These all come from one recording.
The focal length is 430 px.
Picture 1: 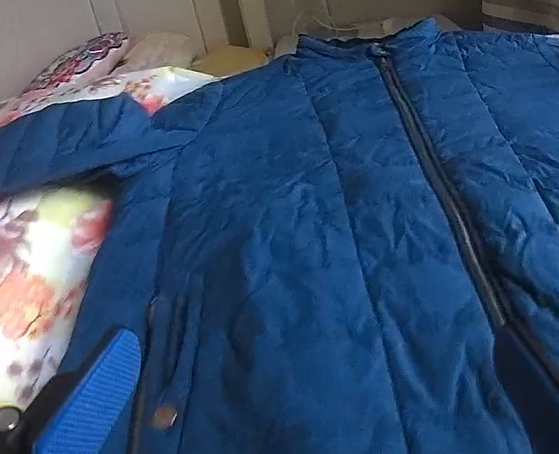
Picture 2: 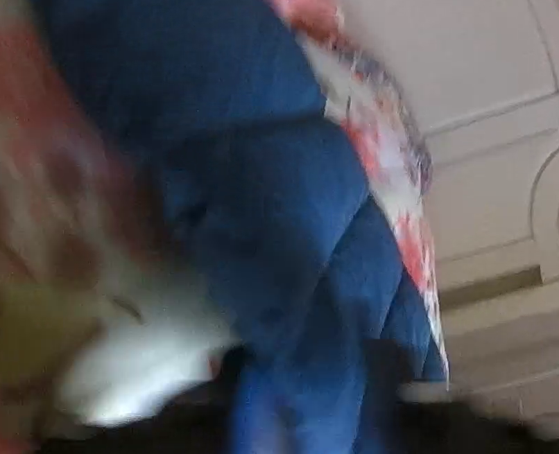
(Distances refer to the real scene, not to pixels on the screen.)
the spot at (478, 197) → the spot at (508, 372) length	0.513 m.
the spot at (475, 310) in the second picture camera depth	1.042 m.
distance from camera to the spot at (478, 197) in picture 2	1.026 m.
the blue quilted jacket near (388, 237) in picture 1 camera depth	0.257 m.
